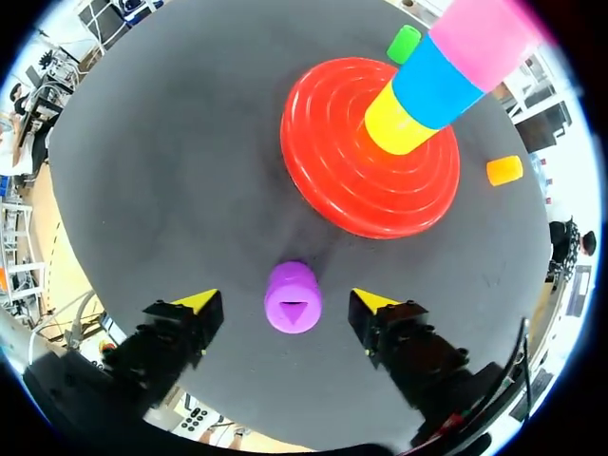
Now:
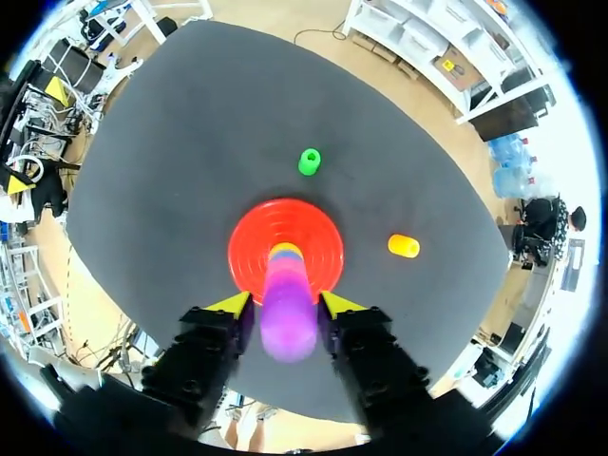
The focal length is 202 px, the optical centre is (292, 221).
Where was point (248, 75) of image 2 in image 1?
out of view
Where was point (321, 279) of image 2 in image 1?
[442, 176]
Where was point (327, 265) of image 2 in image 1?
[446, 155]
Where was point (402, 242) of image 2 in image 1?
[505, 160]
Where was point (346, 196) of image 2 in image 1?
hidden
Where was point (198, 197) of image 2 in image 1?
[246, 51]
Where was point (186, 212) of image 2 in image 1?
[222, 65]
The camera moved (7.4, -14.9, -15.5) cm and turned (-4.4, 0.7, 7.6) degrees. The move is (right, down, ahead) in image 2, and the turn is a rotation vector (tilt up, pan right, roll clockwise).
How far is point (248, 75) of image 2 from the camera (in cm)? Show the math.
Same point in image 1: out of view, so can't triangulate
Depth by eye ~ 28.5 cm
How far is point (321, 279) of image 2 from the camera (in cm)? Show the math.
Same point in image 1: (442, 176)
Lens distortion: too large to triangulate
Depth by eye ~ 28.3 cm
